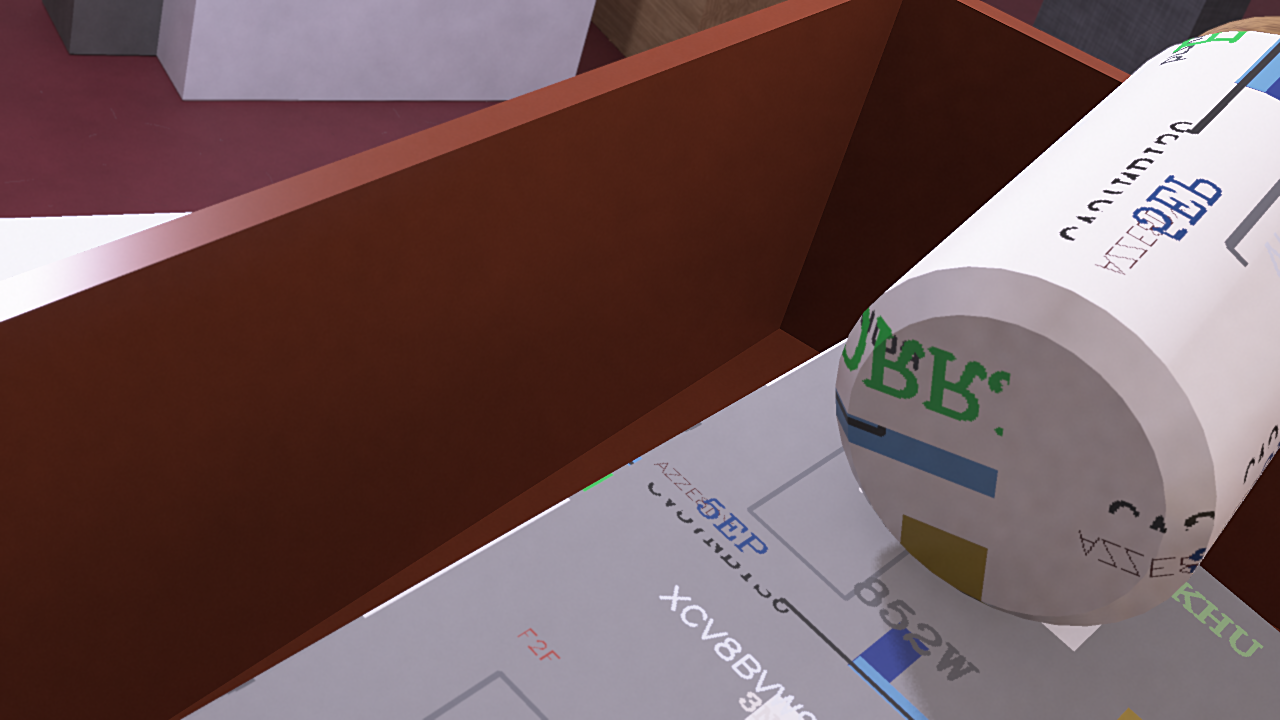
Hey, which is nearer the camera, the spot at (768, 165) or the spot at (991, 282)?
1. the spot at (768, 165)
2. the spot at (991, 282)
2
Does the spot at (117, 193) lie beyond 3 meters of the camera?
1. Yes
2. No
2
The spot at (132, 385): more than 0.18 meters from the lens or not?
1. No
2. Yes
2
